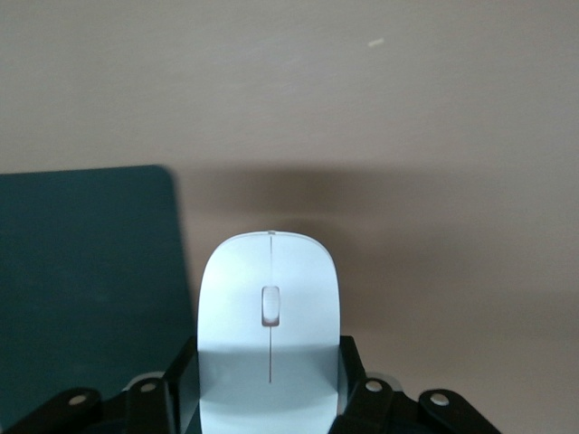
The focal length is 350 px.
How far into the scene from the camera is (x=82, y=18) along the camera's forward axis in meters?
0.20

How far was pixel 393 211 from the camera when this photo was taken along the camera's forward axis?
0.23 metres

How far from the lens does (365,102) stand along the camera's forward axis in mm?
209

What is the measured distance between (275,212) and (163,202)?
7.2 cm

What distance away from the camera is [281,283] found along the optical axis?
0.466 feet

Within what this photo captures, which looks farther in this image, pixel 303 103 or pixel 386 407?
pixel 303 103

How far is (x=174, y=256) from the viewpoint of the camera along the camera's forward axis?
0.768ft

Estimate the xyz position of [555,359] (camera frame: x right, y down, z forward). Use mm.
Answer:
(191, 101, 252)

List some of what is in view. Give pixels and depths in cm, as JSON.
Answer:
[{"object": "white mouse", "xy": [269, 316], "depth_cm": 14.0}]

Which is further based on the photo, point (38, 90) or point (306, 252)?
point (38, 90)

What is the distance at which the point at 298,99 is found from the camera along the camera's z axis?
20.9 centimetres

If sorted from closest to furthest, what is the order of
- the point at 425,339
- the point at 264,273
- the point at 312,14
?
1. the point at 264,273
2. the point at 312,14
3. the point at 425,339

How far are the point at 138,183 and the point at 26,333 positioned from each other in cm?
14.2

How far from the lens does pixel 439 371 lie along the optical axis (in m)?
0.26

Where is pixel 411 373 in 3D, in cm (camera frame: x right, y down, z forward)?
(8.7, 11.3, 25.6)

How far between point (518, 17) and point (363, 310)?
200 mm

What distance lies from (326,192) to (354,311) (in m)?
0.09

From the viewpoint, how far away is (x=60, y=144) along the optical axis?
21.6cm
